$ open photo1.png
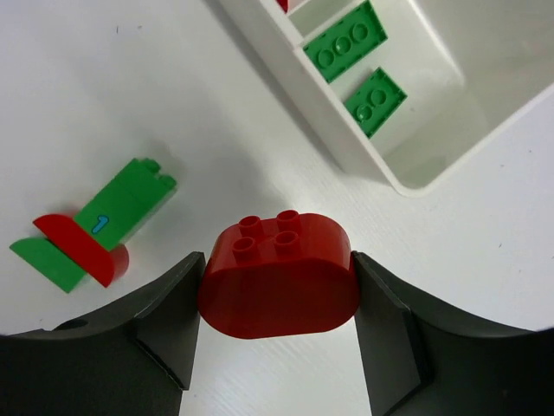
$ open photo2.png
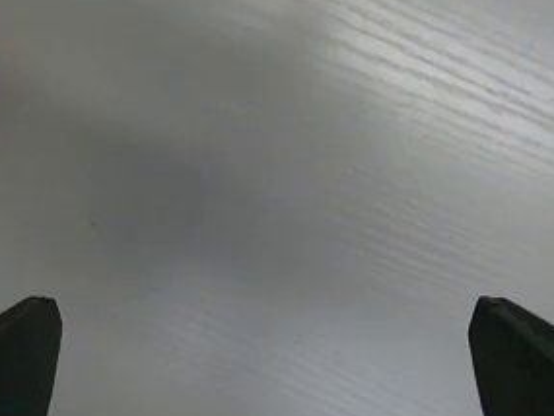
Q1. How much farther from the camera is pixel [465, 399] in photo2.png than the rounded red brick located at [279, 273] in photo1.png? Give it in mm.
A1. 198 mm

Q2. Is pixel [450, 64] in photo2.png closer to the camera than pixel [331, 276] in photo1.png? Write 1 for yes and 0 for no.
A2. 0

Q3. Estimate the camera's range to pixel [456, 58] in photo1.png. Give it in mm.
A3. 269 mm

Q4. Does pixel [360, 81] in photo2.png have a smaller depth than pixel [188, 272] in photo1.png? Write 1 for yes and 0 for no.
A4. 0

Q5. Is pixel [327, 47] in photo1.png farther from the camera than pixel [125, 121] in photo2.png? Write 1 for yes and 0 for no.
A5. 0

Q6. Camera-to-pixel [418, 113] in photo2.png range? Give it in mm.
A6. 294 mm

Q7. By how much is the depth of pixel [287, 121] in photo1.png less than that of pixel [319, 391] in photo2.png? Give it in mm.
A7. 59 mm

